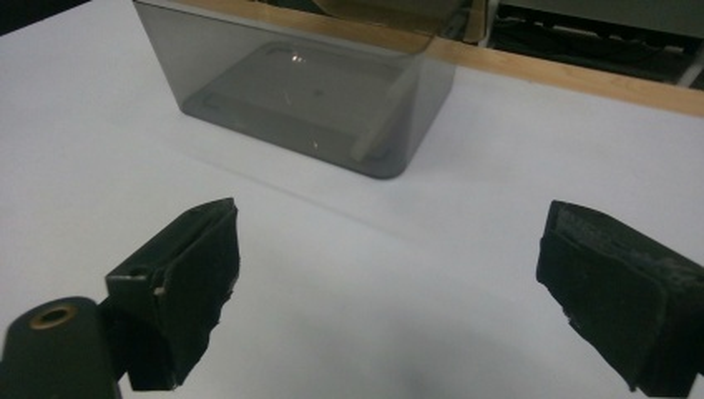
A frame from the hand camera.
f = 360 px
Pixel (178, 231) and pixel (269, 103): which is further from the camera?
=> pixel (269, 103)
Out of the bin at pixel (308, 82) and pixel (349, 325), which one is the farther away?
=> the bin at pixel (308, 82)
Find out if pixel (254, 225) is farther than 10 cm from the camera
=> yes
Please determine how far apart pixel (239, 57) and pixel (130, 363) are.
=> around 22.6 cm
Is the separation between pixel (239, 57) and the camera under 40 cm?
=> yes
